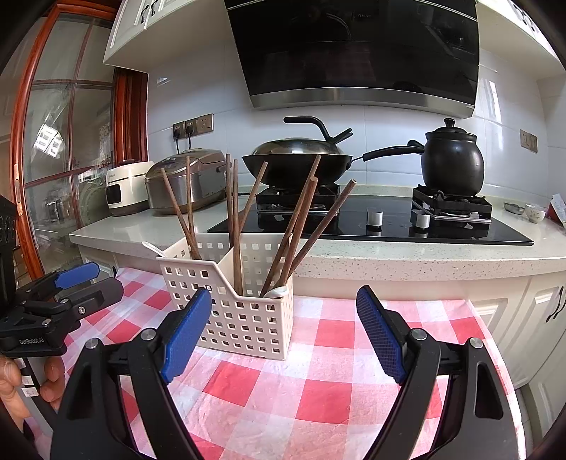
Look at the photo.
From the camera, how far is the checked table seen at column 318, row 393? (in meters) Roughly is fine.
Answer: Approximately 0.20 m.
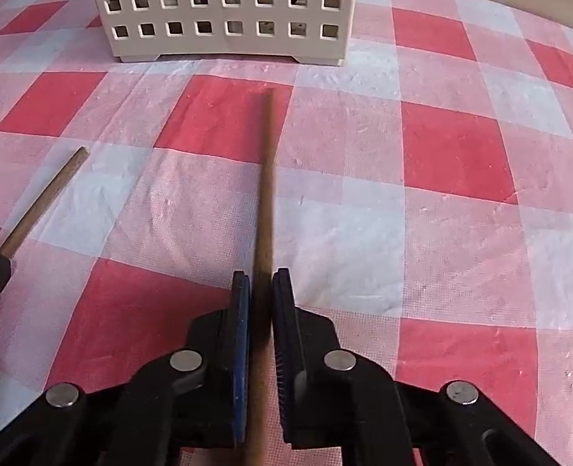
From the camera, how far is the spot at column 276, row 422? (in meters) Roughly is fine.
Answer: Approximately 0.11 m.
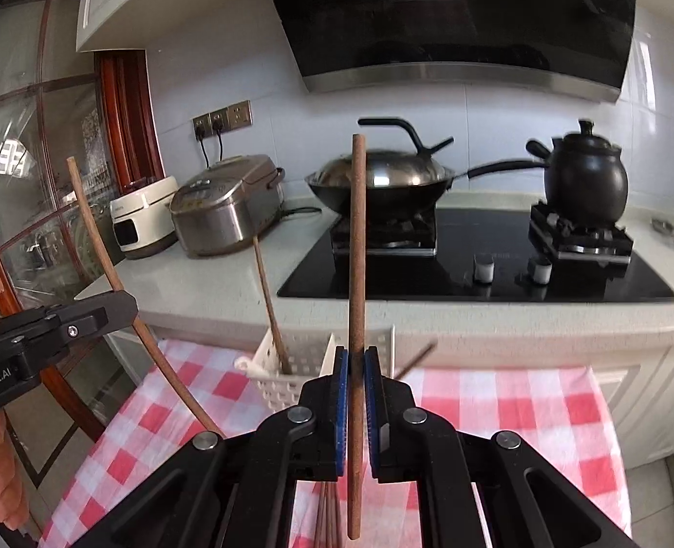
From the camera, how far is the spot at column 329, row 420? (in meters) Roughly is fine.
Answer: Approximately 0.08 m.
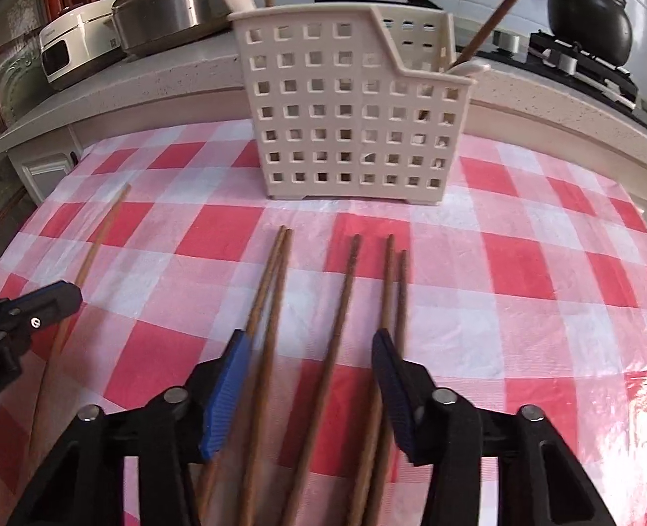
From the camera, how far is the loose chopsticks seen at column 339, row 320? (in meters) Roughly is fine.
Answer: Approximately 0.17 m.
